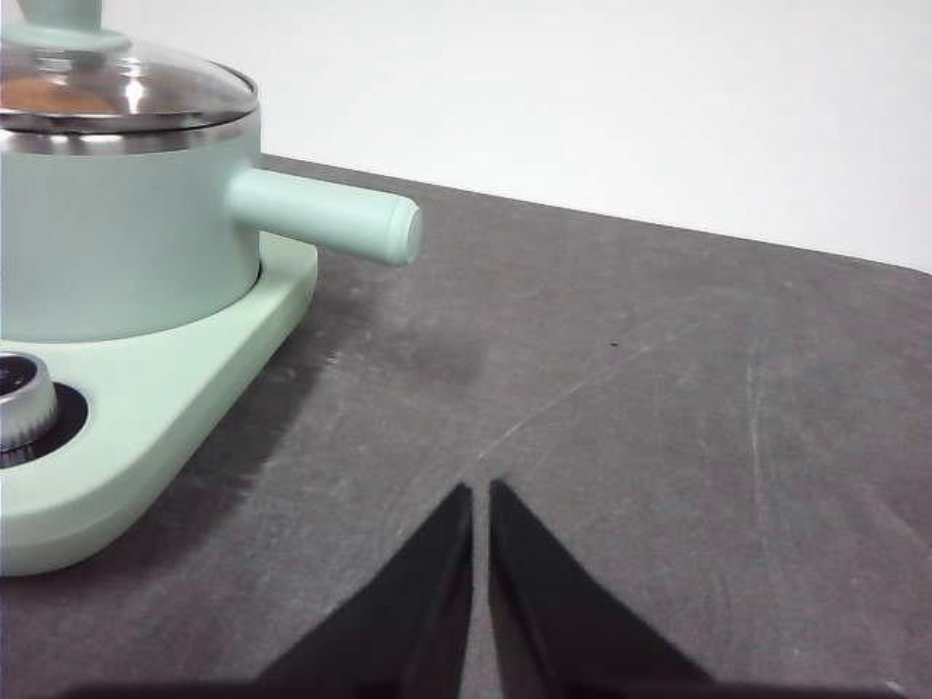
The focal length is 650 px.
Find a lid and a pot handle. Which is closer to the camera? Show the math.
Lid: at (73, 76), depth ≈ 25.1 cm
Pot handle: at (357, 222), depth ≈ 28.3 cm
Compare the depths: 25.1 < 28.3
Closer: lid
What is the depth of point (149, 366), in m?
0.27
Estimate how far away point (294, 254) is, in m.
0.37
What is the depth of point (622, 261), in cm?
59.8
